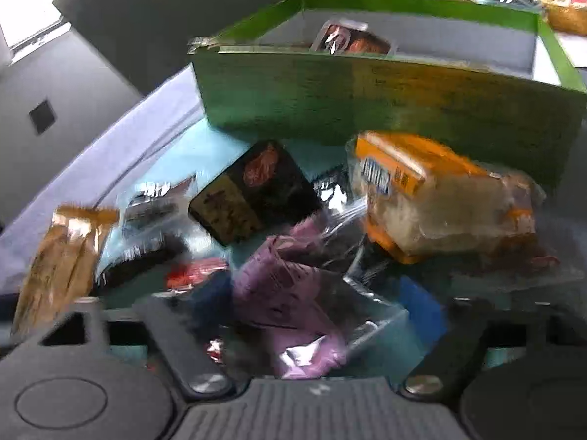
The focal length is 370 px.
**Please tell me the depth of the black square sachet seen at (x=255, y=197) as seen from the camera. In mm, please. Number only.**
182

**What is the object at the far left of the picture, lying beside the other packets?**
It is a shiny brown or bronze-coloured packet.

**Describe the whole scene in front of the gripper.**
A pile of assorted small wrapped packets lies on a surface in front of the gripper, including dark, pinkish-purple and clear-and-orange ones. Behind them stands an open box with another small packet inside. The gripper's dark parts fill the bottom of the view.

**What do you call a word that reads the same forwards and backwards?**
A palindrome

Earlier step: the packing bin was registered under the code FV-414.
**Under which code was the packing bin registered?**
The packing bin was registered under the code FV-414.

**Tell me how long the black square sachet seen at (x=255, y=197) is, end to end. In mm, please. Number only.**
57

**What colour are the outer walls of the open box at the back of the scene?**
The outer walls of the box are green.

